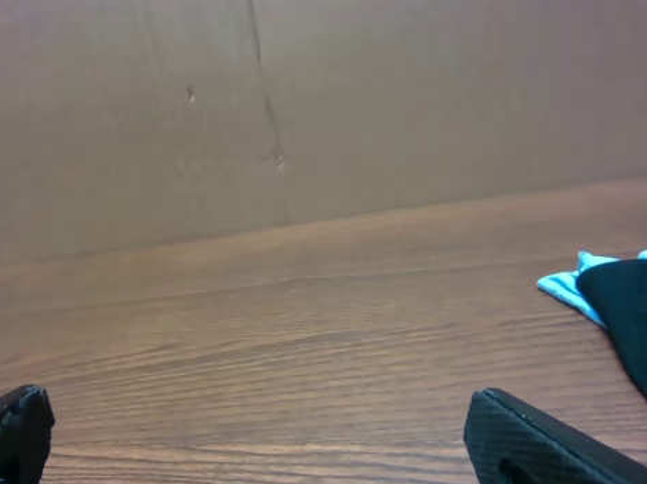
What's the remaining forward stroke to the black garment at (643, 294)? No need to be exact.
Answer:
21 cm
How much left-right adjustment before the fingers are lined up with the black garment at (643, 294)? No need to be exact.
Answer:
right: 28 cm
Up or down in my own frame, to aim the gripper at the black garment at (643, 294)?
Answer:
down
